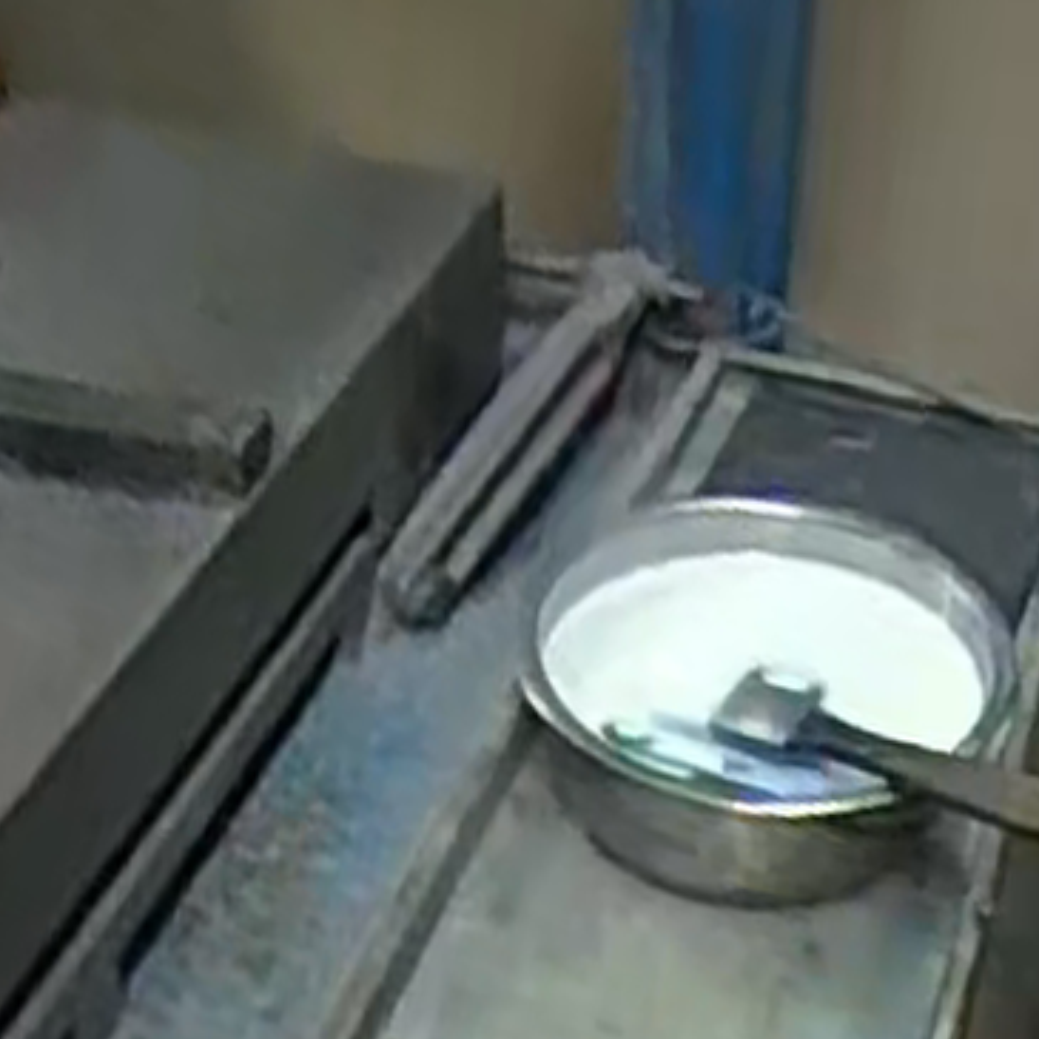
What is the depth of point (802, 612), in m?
0.765
